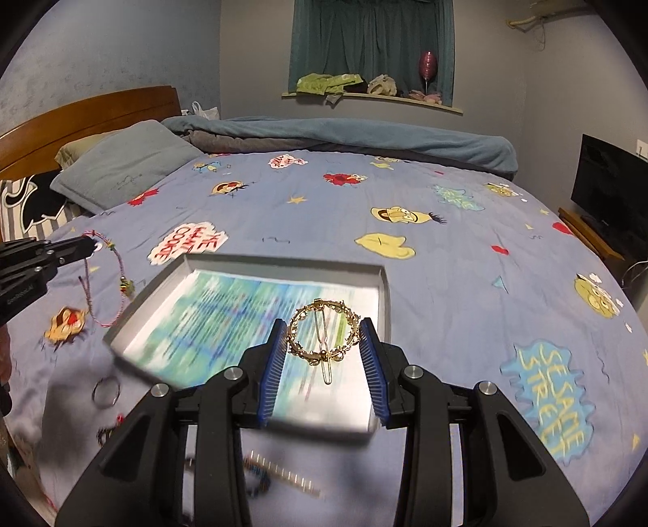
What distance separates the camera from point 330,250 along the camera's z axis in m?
0.39

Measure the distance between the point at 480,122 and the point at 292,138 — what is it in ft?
5.90

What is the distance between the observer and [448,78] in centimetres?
147.4

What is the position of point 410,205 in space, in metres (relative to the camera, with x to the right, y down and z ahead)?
(0.206, -0.139, 0.540)

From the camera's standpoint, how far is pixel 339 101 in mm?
1830

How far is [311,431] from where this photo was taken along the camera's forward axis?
15.0cm

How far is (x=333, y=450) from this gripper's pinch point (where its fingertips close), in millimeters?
106

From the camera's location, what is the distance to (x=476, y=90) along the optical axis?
144.1cm

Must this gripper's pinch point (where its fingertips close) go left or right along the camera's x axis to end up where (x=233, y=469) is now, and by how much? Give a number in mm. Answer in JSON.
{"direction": "left", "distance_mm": 20}

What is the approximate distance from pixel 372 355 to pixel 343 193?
557 millimetres

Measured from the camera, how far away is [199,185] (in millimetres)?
695

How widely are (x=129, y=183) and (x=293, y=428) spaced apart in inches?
36.21

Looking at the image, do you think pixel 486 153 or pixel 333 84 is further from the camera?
pixel 333 84

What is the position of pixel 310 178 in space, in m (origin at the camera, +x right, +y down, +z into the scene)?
(-0.030, -0.259, 0.709)

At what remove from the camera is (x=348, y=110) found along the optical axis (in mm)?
1864

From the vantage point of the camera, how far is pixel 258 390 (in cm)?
6.8

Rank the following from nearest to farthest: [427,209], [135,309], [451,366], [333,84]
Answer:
[451,366]
[135,309]
[427,209]
[333,84]

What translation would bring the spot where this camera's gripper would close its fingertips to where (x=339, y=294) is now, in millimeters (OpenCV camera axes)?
(21, -2, 167)

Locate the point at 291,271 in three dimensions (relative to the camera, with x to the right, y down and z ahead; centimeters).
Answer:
(-3.7, 0.7, 31.3)

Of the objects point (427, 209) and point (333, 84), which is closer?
point (427, 209)

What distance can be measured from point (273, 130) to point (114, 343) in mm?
1094

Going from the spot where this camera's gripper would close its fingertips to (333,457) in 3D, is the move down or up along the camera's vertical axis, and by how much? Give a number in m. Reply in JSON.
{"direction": "down", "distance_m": 0.107}

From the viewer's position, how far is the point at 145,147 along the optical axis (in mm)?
813

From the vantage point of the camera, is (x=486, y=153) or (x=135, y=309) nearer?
(x=135, y=309)

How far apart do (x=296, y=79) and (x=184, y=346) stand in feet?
7.61

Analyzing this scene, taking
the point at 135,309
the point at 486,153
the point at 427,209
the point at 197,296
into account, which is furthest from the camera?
the point at 486,153

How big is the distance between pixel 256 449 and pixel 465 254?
0.40 meters
